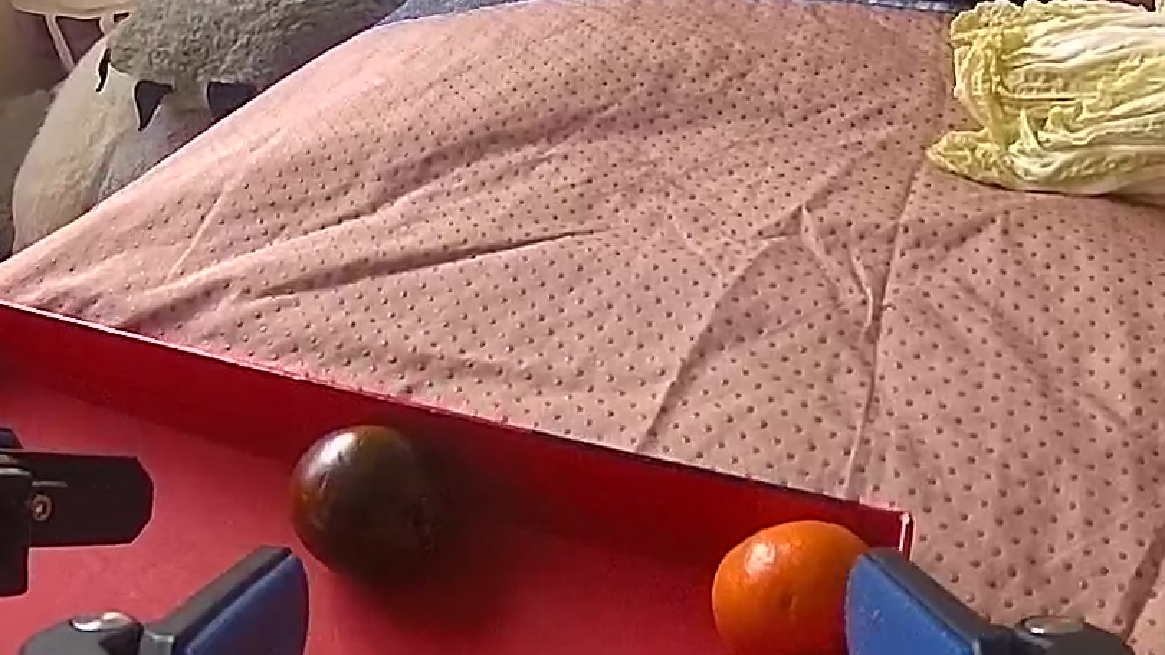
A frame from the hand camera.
(1) Taking x as the pixel column, increasing rightward, which object would argmax over x return: the orange mandarin located at <784, 595> or the dark brown-red fruit located at <370, 501>? Answer in JSON.
Solution: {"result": "the orange mandarin"}
(2) Pushing the orange mandarin located at <784, 595> over toward the dark brown-red fruit located at <370, 501>: right or left, camera view? Answer in JSON.
Solution: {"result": "left"}
